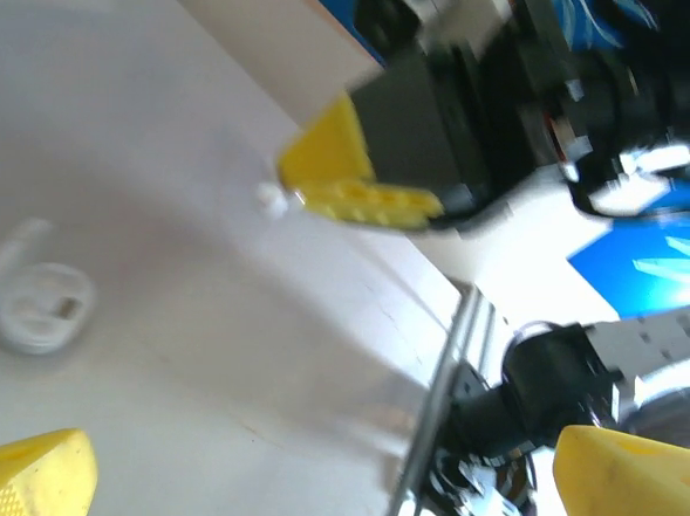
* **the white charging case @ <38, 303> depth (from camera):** 25 cm
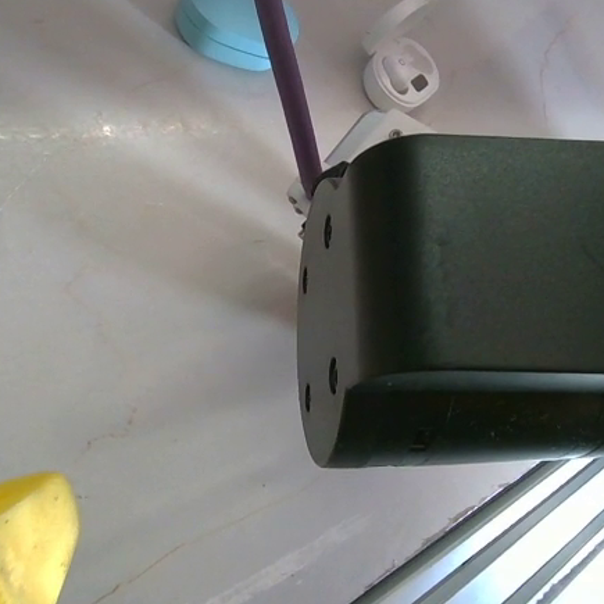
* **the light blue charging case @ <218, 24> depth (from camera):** 25 cm
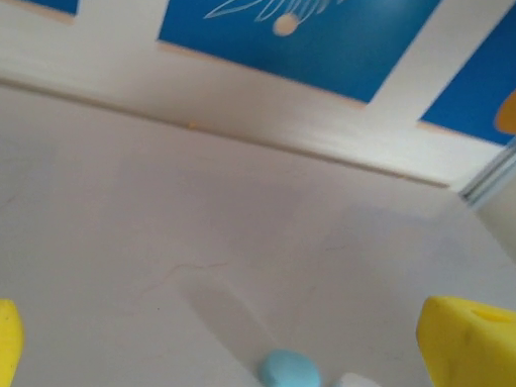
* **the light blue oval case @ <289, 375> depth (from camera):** 39 cm
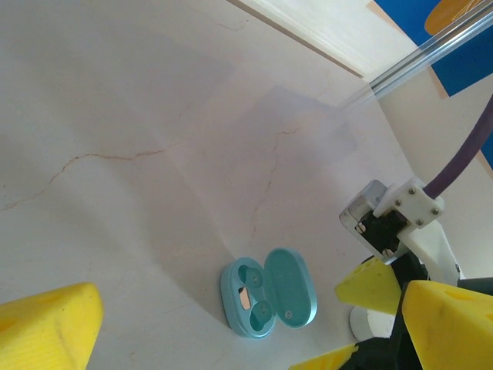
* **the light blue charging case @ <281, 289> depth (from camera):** 23 cm
